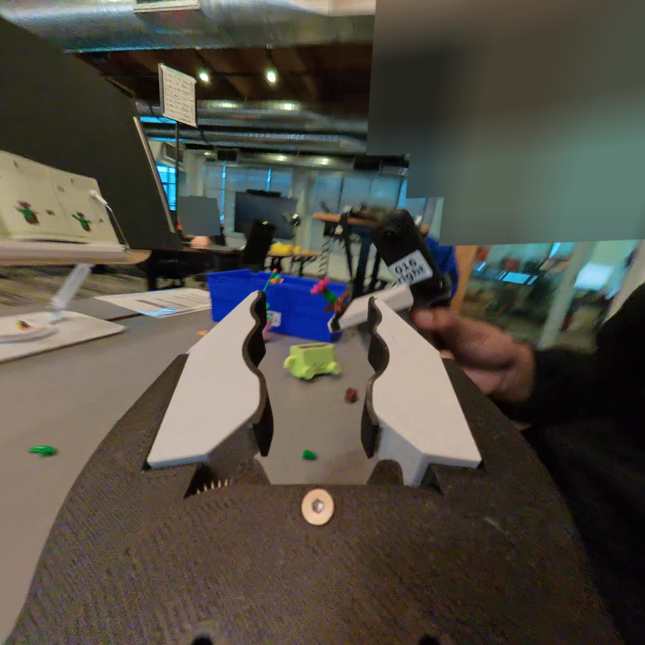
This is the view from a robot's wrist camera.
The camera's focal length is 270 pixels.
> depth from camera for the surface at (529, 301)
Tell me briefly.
Looks like 481.6 cm.
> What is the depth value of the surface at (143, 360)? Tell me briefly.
Estimated at 38.1 cm.
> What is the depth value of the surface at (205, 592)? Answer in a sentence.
It's 4.1 cm away.
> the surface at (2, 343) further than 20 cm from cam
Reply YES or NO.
YES
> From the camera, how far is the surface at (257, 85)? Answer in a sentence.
The depth is 447.1 cm.
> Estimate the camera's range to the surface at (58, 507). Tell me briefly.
Roughly 17.8 cm.
